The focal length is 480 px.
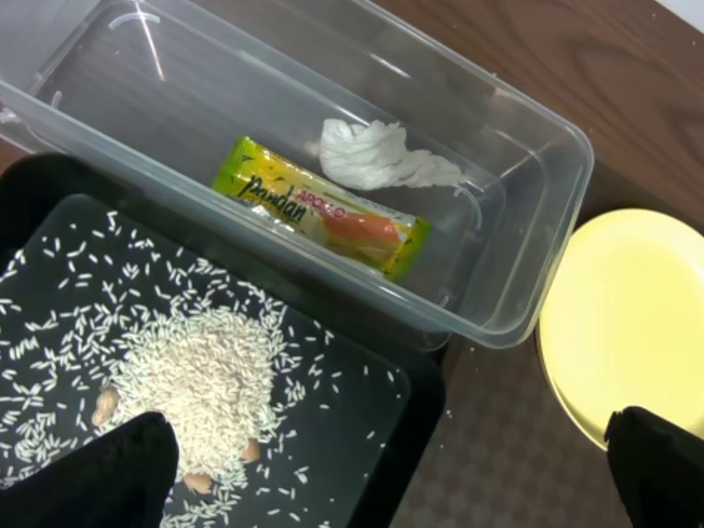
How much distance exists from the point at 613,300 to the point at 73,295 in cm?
36.5

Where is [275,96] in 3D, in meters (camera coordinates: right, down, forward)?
(-0.052, -0.116, 0.339)

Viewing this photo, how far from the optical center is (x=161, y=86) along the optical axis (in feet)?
1.07

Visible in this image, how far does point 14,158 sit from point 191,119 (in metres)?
0.10

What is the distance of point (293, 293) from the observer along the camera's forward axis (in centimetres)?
30.8

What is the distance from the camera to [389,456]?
30.2cm

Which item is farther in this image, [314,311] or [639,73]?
[639,73]

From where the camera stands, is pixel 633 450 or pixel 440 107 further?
pixel 440 107

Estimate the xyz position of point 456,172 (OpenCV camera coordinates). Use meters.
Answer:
(0.072, -0.063, 0.326)

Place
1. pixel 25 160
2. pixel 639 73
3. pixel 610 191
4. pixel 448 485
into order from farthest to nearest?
pixel 639 73 > pixel 610 191 > pixel 448 485 > pixel 25 160

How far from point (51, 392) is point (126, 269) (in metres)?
0.08

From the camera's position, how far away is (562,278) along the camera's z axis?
34.2 cm

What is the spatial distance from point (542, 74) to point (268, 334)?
0.982 feet

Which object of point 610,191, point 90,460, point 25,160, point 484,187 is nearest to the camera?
point 90,460

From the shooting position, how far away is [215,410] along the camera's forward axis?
29.2cm

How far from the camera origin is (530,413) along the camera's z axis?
0.32 m

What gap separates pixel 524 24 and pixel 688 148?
180 mm

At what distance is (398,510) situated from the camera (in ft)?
0.97

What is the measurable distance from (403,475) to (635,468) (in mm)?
227

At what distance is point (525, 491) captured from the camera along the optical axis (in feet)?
1.03

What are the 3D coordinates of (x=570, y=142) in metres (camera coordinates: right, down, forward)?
(0.120, -0.067, 0.256)

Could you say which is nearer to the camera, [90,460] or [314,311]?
[90,460]

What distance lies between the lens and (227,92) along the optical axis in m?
0.33
